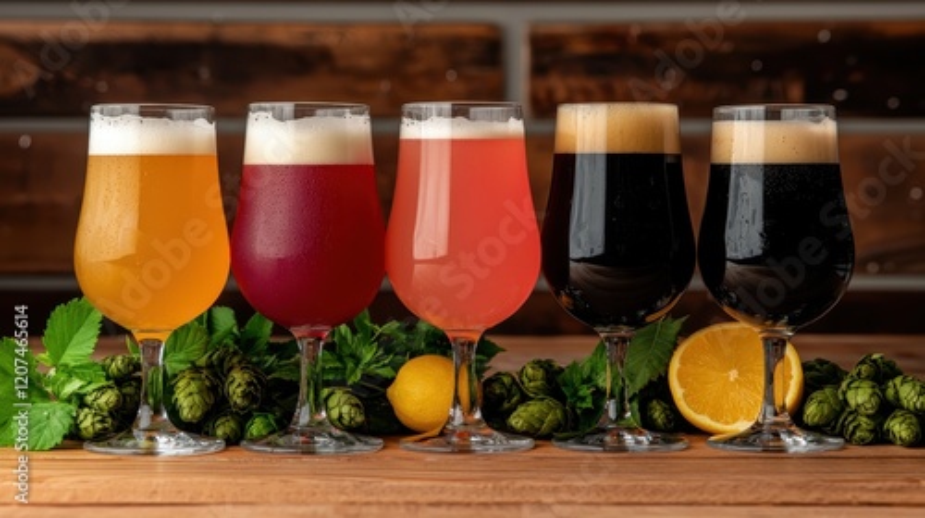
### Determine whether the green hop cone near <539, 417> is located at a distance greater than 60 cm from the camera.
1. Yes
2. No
1. Yes

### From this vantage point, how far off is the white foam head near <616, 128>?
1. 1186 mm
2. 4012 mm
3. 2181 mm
1. 1186 mm

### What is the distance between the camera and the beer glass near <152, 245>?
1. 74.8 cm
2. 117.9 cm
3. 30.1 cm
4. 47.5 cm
2. 117.9 cm

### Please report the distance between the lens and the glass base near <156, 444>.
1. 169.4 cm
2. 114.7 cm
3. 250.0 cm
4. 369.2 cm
2. 114.7 cm

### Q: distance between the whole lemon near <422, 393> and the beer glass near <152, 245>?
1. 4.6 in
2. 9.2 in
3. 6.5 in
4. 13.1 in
3. 6.5 in

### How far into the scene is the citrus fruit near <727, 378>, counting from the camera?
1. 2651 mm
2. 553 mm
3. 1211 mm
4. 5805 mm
3. 1211 mm

